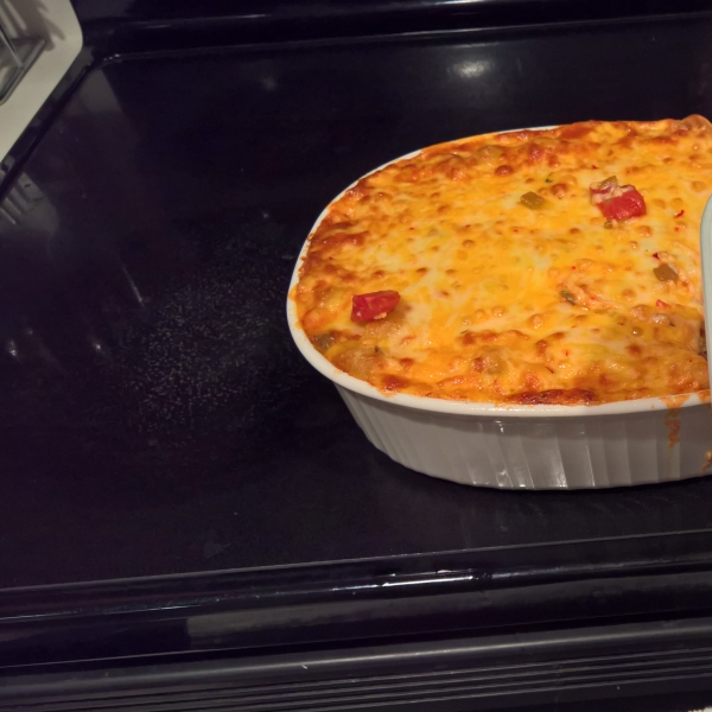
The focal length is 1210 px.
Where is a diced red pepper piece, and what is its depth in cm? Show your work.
Location: (617, 199)
Endpoints: (589, 188), (646, 211)
Span in the image = sqrt((646 - 589)^2 + (211 - 188)^2) = 61 px
Real span: about 2.5 cm
Depth = focal length * real span / span in the image = 1210 * 2.5 / 61 = 49.6 cm
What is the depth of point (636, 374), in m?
0.439
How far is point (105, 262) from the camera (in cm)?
63.7
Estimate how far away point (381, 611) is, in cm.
45.5
